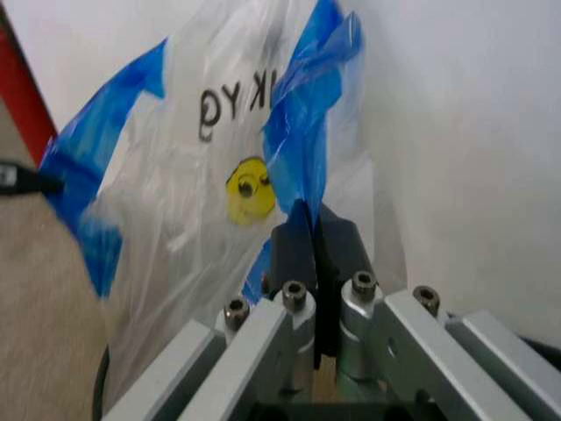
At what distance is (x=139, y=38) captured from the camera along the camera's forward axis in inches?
22.42

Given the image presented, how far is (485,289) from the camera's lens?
518 mm

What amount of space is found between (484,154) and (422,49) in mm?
153

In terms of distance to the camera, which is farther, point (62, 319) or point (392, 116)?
point (62, 319)

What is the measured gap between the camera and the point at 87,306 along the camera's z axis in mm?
704

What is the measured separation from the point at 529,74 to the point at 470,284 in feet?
0.945

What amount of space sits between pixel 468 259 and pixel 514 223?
85 millimetres

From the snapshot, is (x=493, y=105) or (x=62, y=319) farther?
(x=62, y=319)

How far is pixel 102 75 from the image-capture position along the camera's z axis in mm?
655

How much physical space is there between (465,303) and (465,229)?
0.449ft

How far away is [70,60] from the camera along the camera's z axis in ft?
2.214

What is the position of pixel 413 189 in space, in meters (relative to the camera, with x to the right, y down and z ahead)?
(0.236, -0.031, 0.488)

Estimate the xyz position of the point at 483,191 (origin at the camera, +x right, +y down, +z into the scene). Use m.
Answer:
(0.328, -0.026, 0.444)

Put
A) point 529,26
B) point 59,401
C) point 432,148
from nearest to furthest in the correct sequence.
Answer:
point 529,26 → point 432,148 → point 59,401

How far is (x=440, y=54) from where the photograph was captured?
0.387 metres

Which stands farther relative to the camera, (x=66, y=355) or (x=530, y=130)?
(x=66, y=355)

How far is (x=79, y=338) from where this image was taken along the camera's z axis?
64.8 centimetres

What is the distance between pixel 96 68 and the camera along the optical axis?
0.652m

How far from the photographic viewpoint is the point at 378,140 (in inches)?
18.68

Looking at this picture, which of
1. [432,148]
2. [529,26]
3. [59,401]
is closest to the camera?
[529,26]

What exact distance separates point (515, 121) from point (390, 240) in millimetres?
239

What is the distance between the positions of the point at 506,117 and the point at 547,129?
5.0cm

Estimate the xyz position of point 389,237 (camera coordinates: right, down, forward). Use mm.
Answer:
(219, 34, 549)
